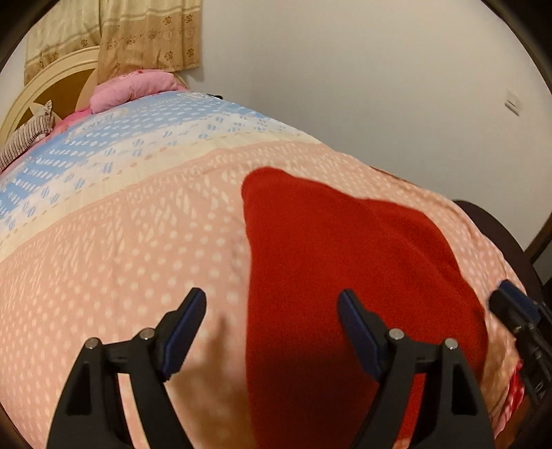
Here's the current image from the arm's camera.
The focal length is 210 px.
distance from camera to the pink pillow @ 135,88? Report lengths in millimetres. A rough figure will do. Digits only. 783
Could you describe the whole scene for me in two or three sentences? A bed with a peach polka-dot cover and a blue patterned section fills much of the view, with a pink pillow and a striped one toward the far end. A red cloth item stands up in the foreground, with black gripper fingers in front of it. Behind the bed are a plain pale grey surface and a beige curtain.
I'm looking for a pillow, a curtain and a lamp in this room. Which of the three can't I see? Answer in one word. Lamp
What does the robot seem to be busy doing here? It seems to be handling a red cloth item on a bed.
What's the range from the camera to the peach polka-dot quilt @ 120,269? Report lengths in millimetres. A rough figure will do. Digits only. 180
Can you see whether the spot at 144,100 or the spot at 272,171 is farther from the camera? spot at 144,100
